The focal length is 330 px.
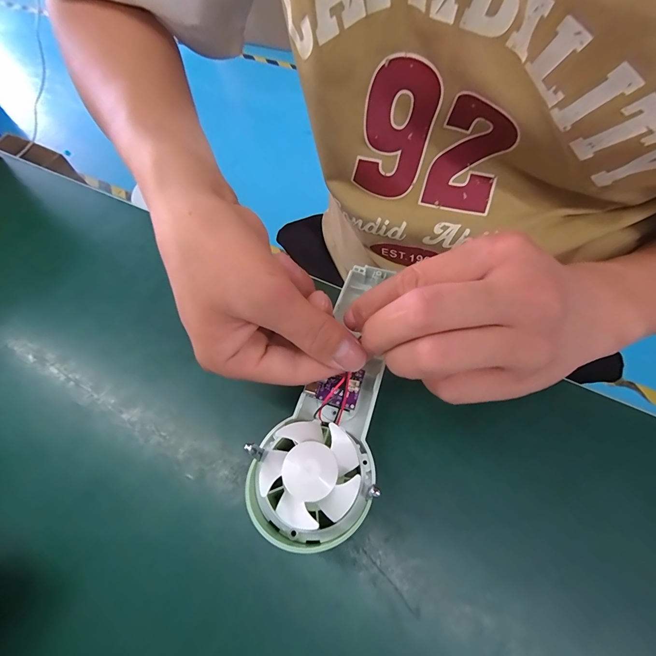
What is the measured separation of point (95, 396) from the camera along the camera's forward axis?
22.8cm

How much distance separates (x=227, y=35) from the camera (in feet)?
0.828

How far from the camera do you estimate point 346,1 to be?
0.174 meters

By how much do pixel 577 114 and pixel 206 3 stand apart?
0.766 ft

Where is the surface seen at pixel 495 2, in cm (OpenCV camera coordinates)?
(8.3, -16.1, 16.4)

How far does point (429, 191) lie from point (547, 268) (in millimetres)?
143

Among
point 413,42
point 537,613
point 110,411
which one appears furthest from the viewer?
point 110,411

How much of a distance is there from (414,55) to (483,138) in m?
0.070

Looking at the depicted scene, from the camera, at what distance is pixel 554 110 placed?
6.95 inches

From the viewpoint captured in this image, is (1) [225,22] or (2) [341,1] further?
(1) [225,22]

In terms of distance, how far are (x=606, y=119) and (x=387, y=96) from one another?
119 mm

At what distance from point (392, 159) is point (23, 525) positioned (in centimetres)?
32.4

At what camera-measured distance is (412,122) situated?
0.225 m

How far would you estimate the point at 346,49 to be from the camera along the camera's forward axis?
189 millimetres

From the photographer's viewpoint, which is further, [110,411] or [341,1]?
[110,411]

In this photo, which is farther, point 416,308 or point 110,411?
point 110,411

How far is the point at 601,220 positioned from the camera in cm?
23.8

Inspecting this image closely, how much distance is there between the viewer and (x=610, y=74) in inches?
5.83

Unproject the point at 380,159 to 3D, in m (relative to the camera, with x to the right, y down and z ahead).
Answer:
(0.037, -0.118, 0.234)

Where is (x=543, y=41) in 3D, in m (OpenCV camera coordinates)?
(0.099, -0.132, 0.153)

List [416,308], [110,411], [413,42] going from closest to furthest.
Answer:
1. [416,308]
2. [413,42]
3. [110,411]

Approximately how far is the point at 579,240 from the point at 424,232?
4.32 inches

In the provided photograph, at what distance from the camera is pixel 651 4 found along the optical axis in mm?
123
